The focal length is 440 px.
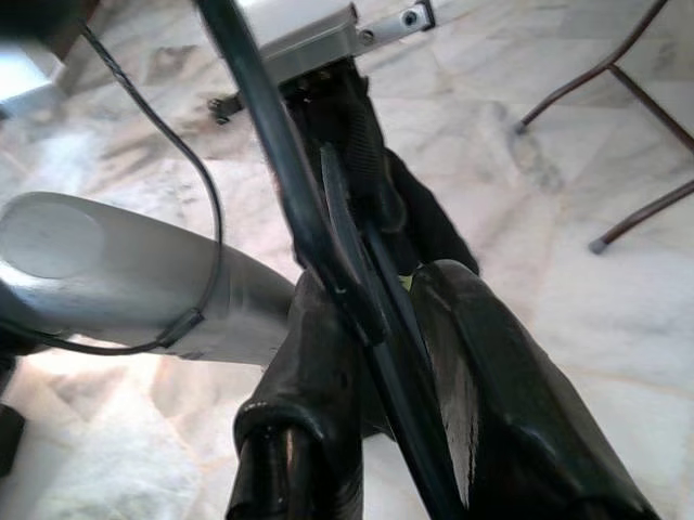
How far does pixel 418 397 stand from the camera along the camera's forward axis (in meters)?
0.082

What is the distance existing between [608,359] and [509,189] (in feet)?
1.393

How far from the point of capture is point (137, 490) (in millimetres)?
811

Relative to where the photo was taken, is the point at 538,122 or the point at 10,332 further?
the point at 538,122

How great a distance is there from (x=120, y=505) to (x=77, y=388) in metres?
0.292

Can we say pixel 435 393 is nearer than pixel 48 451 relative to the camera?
Yes

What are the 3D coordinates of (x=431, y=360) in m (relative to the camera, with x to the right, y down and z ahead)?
(0.016, 0.020, 0.083)

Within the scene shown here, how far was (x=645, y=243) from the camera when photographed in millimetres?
840

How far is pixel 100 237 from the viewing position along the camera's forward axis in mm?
255

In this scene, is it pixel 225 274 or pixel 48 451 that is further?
pixel 48 451

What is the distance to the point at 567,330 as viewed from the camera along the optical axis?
2.589 feet

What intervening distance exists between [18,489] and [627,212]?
1355mm

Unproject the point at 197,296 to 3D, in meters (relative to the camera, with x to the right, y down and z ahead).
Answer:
(-0.100, 0.027, 0.291)

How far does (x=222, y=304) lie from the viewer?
12.04 inches

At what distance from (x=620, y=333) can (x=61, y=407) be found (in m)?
1.146

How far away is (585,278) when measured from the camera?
32.81 inches

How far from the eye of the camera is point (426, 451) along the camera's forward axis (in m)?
0.076
